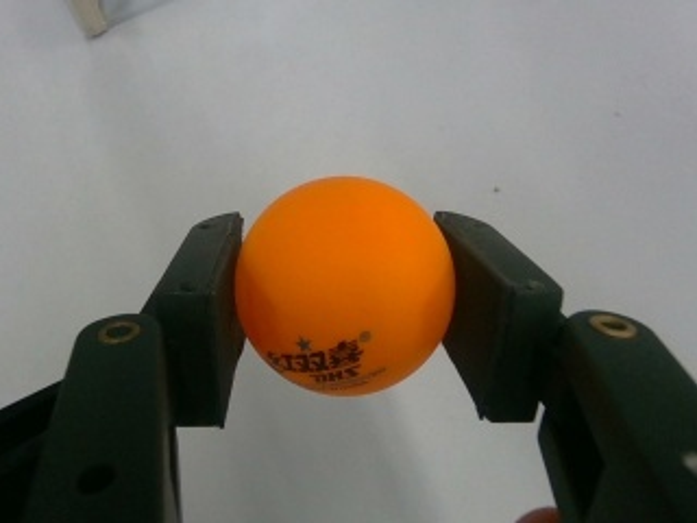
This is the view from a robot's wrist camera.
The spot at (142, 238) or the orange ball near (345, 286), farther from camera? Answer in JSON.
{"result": "spot at (142, 238)"}
